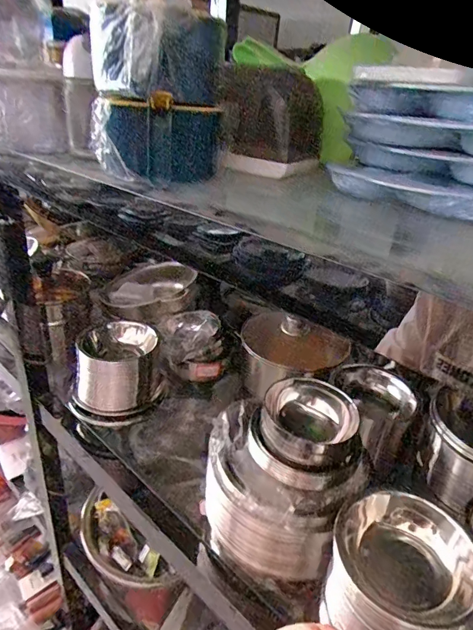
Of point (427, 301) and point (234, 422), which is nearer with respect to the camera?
point (234, 422)

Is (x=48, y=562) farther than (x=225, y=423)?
Yes

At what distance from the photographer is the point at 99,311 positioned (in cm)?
87.3

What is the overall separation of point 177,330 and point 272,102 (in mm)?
505

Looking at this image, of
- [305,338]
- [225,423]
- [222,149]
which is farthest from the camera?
[305,338]

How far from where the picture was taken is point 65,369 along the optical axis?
35.53 inches

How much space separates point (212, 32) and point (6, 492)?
6.151ft

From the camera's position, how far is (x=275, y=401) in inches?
20.66

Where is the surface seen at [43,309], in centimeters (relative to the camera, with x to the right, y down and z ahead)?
(-36.8, -1.1, 79.1)

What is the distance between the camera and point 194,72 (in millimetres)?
388

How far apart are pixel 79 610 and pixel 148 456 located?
65.2 centimetres

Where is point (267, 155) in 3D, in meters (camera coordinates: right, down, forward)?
(0.037, -0.195, 0.504)

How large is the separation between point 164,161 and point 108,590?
1147 mm

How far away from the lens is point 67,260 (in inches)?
41.00

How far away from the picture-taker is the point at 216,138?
44.6cm

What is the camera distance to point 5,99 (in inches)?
18.90

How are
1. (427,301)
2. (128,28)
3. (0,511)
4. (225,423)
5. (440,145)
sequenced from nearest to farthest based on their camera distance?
(128,28) < (440,145) < (225,423) < (427,301) < (0,511)

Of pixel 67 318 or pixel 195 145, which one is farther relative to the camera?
pixel 67 318

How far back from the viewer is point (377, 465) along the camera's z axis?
64.0 cm

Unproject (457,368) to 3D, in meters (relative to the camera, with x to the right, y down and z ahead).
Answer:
(0.301, 0.073, 0.574)

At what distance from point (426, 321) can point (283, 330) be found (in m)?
0.267

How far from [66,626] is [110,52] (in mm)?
1561

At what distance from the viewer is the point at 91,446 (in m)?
0.796
